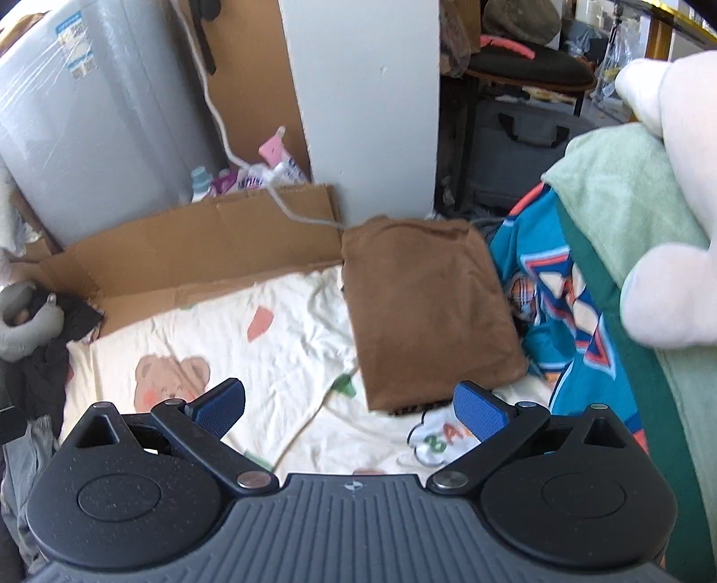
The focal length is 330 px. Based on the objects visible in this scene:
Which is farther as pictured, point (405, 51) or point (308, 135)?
point (308, 135)

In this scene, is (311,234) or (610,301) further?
(311,234)

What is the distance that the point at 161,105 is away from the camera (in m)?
0.57

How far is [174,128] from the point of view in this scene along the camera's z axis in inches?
25.04

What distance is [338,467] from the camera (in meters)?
0.51

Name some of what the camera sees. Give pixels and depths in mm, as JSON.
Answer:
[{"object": "folded brown garment", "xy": [426, 309], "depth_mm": 545}]

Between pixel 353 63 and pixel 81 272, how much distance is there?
0.90 meters

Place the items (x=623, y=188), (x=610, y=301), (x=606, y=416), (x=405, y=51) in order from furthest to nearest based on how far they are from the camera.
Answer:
(x=405, y=51), (x=610, y=301), (x=623, y=188), (x=606, y=416)

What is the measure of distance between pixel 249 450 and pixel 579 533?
1.947 ft

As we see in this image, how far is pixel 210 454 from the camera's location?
63mm

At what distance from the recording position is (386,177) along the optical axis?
0.62 metres

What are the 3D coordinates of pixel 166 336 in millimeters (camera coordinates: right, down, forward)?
(-439, 76, 693)

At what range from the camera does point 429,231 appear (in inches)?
23.94

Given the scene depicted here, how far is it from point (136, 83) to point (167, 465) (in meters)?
0.75

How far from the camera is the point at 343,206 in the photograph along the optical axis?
0.66m

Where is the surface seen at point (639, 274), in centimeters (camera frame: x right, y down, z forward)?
(23.4, -2.5, 19.9)

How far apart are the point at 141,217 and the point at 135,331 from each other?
28.3cm

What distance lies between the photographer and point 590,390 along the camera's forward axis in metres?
0.34
